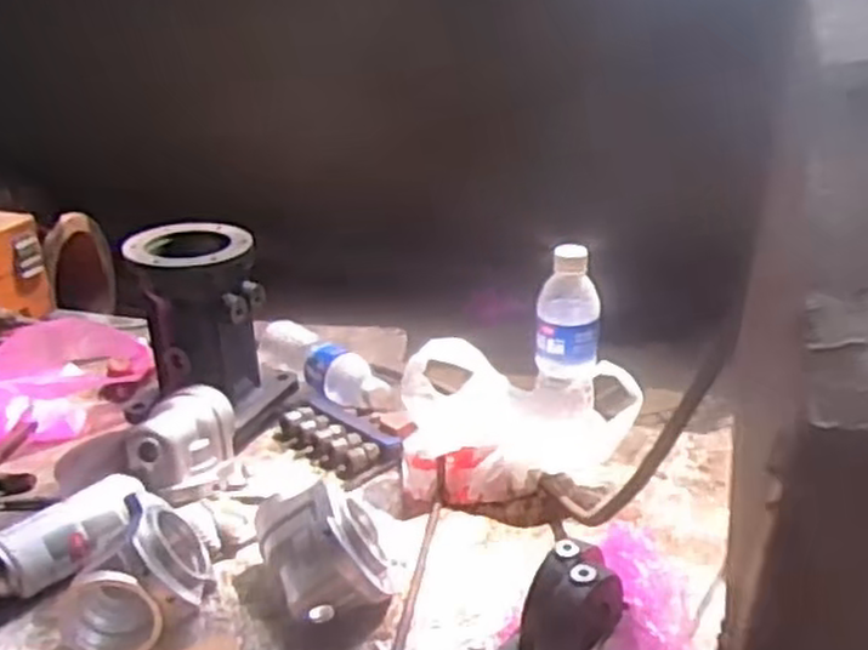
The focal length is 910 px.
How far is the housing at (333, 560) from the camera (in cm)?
77.1
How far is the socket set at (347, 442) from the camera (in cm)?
100.5
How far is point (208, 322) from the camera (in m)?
0.927
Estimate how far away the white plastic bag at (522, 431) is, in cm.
91.8
